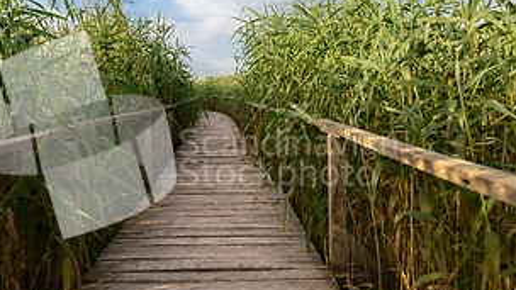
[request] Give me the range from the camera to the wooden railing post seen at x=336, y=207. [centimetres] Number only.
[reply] 266
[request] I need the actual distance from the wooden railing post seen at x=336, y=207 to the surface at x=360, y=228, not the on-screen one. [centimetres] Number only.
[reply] 15
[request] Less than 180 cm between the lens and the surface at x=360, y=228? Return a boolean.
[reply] False
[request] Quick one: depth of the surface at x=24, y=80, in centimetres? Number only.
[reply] 230
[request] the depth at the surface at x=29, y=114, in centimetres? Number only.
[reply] 230
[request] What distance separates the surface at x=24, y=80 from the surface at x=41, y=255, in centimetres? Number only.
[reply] 79
